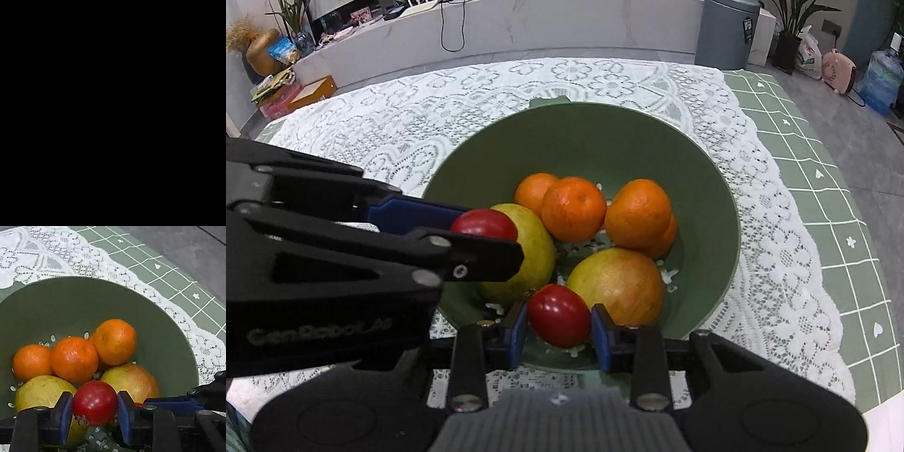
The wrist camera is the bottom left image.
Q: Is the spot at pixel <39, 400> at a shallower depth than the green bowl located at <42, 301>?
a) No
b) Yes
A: b
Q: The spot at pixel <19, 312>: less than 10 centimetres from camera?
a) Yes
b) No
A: b
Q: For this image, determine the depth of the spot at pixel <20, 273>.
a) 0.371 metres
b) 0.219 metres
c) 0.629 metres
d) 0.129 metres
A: a
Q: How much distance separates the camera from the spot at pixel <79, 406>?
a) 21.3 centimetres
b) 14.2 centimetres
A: b
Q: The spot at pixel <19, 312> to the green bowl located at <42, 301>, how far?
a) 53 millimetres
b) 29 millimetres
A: b
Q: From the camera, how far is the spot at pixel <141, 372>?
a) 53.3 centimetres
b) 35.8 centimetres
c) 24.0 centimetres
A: c
